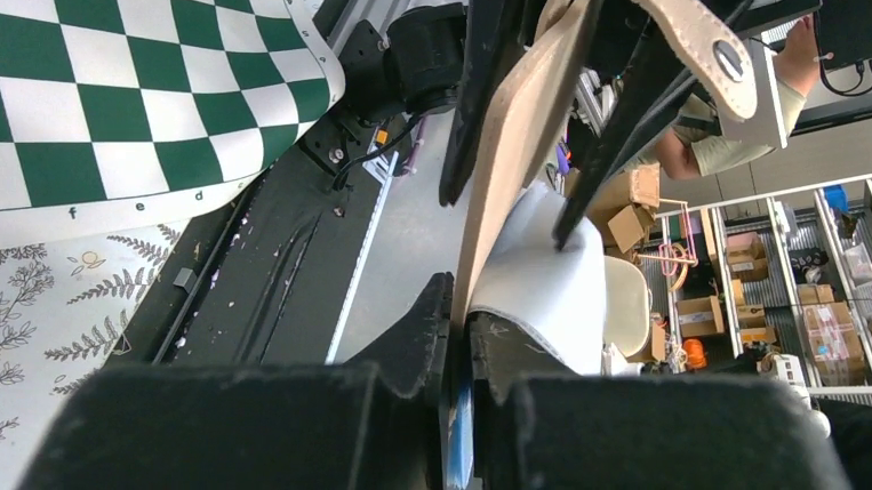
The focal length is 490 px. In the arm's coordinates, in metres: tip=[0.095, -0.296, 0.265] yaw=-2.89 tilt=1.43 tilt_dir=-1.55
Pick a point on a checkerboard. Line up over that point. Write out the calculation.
Checkerboard: pixel (162, 75)
Where the gripper would land: (83, 355)
Error right in the image ≈ -0.007 m, after correcting for the viewing angle (in raw pixels, the point is right of the landing spot)
Error up in the image ≈ 0.193 m
Image right, in the arm's axes = (cos(yaw), sin(yaw)) = (cos(-2.89), sin(-2.89)) = (-0.969, -0.249)
Image up, in the arm's axes = (-sin(yaw), cos(yaw)) = (0.249, -0.969)
Move = error right * image right + error up * image up = -0.007 * (-0.969, -0.249) + 0.193 * (0.249, -0.969) = (0.055, -0.185) m
Target = tip + move = (0.095, -0.296) + (0.055, -0.185) = (0.150, -0.481) m
Distance to move = sqrt(0.055^2 + (-0.185)^2) = 0.193 m
Already lined up (within 0.02 m)? 0.193 >= 0.02, so no
